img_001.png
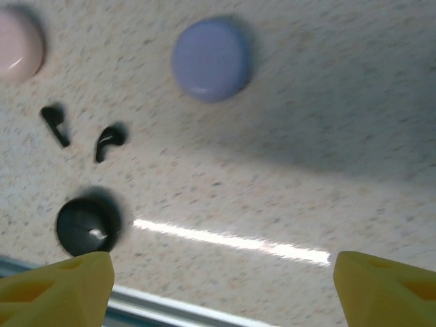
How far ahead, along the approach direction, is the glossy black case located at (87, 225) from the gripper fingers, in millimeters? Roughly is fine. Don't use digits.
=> Eighty-five millimetres.
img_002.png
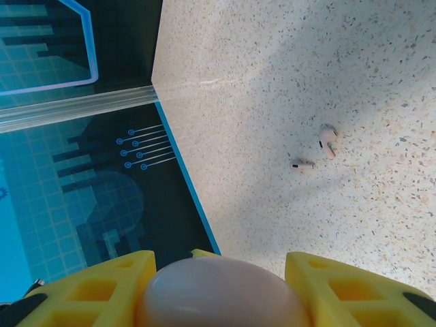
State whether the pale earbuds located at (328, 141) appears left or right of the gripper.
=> Right.
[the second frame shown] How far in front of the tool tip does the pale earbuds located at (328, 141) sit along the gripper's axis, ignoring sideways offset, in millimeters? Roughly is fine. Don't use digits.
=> One hundred seventy-seven millimetres.
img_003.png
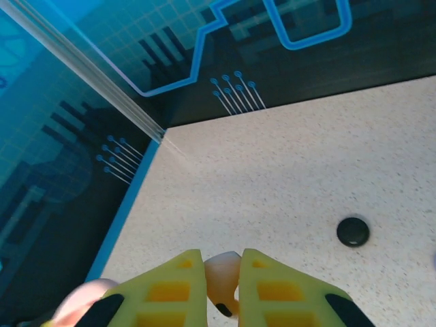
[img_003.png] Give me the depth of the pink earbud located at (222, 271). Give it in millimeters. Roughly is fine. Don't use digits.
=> Eighty-nine millimetres.
